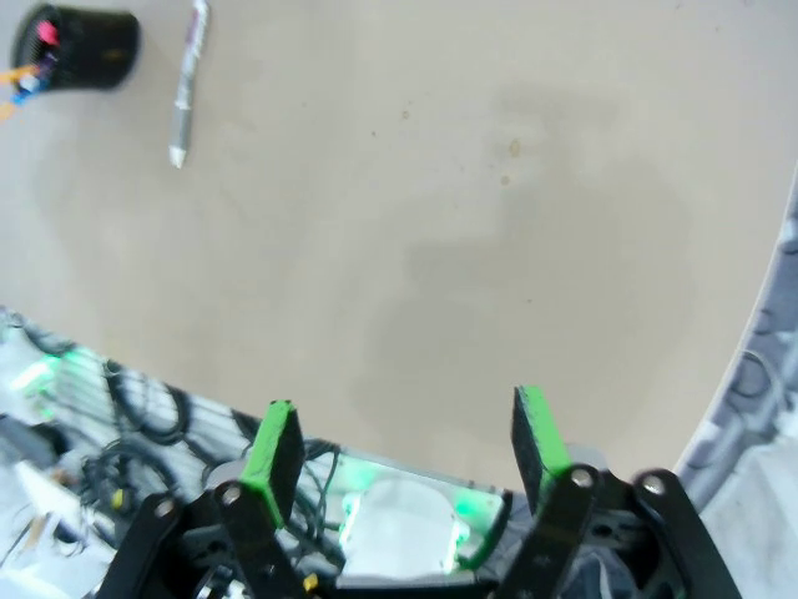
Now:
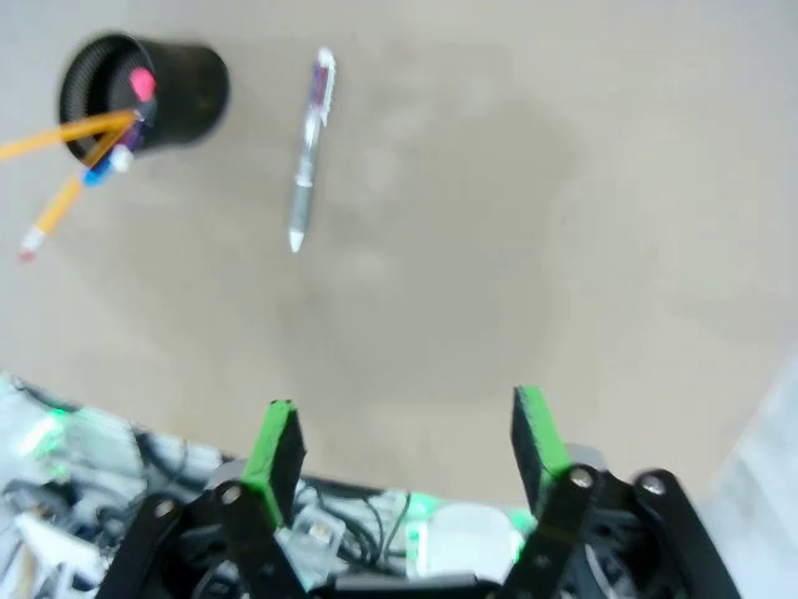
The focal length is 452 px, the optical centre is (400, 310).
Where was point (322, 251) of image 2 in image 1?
[198, 166]
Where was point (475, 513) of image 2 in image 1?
[411, 490]
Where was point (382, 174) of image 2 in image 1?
[240, 92]
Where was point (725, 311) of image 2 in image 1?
[636, 226]
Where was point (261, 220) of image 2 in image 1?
[157, 143]
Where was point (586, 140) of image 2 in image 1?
[420, 35]
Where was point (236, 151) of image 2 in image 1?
[143, 89]
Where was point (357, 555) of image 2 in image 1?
[304, 530]
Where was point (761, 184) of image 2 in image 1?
[660, 67]
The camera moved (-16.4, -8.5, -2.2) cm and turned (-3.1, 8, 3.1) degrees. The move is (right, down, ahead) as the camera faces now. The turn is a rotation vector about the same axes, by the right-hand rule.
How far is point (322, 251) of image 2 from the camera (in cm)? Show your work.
Match in image 1: (198, 166)
Lens distortion: too large to triangulate
Estimated depth ≈ 33.0 cm
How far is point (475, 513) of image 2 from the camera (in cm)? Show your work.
Match in image 1: (411, 490)
Lens distortion: too large to triangulate
Estimated depth ≈ 61.0 cm
